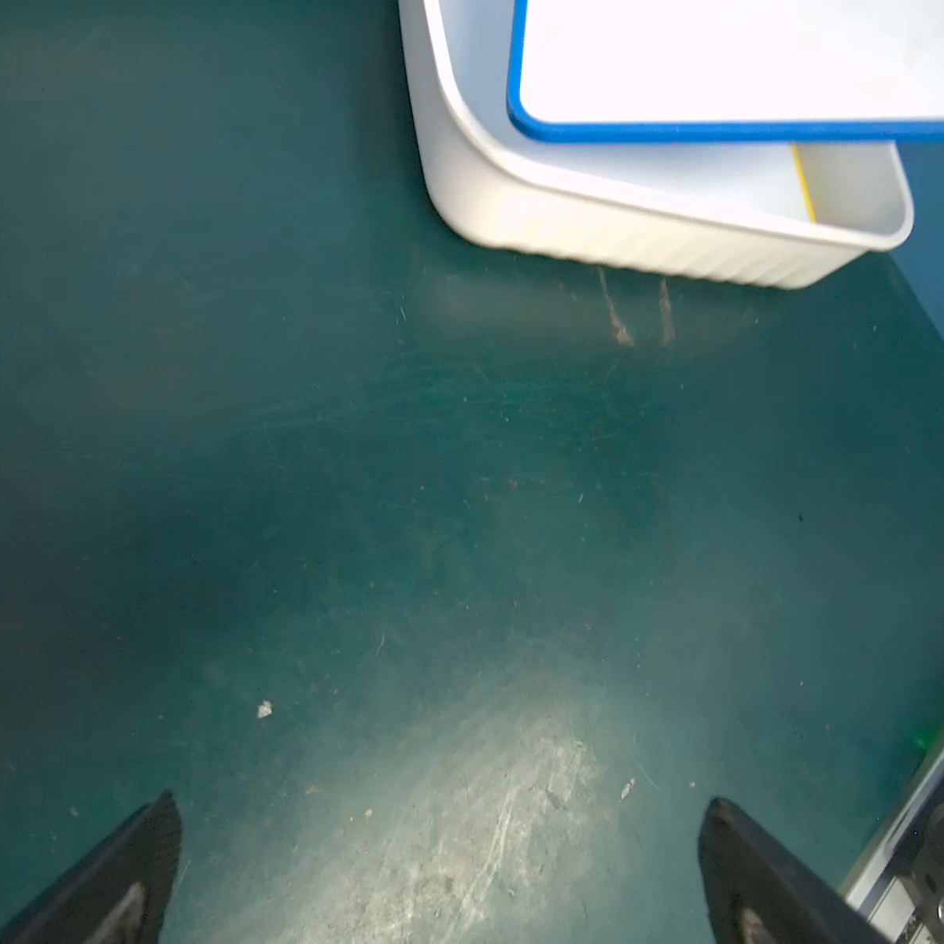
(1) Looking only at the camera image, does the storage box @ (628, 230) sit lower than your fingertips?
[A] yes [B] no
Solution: B
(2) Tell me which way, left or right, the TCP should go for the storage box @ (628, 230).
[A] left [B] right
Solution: B
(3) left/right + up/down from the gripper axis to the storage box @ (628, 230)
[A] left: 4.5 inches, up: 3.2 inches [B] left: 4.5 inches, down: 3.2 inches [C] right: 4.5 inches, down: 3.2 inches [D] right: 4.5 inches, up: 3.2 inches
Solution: D
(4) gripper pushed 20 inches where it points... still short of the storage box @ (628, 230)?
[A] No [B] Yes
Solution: A
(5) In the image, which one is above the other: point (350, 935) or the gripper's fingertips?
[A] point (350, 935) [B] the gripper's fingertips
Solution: B
